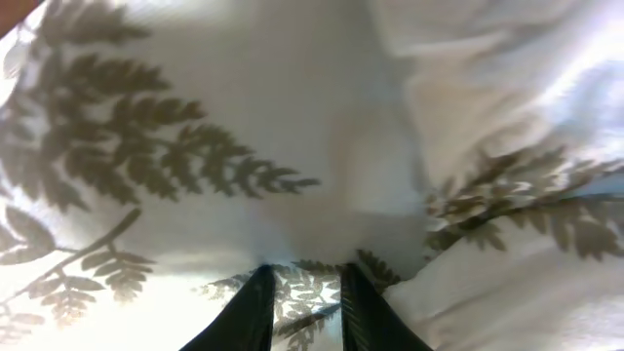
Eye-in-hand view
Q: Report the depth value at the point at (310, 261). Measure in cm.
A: 9.3 cm
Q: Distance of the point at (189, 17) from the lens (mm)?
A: 72 mm
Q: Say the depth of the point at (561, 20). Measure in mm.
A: 69 mm
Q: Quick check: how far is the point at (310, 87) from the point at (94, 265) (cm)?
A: 8.3 cm
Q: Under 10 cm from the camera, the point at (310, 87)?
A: yes
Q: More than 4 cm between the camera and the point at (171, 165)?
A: yes
